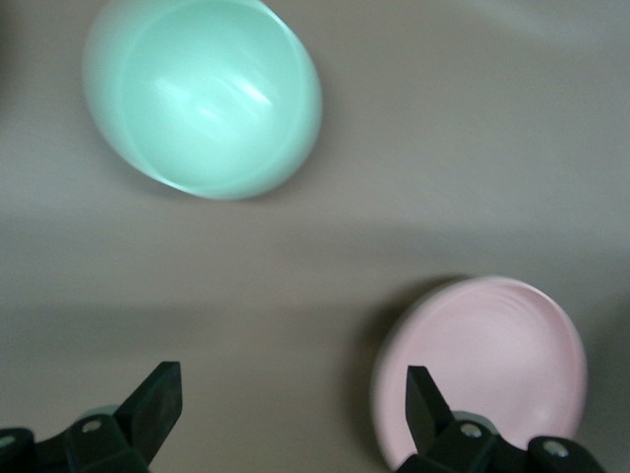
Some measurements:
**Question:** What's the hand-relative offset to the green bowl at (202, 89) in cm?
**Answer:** Left by 7.6 cm, up by 16.4 cm and forward by 13.4 cm

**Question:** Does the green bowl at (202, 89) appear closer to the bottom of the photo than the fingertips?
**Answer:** No

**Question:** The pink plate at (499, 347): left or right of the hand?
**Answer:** Right

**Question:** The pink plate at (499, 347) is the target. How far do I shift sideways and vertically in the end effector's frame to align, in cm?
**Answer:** Right by 16.9 cm and down by 4.6 cm

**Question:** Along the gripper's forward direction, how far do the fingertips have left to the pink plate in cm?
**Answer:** Roughly 16.5 cm

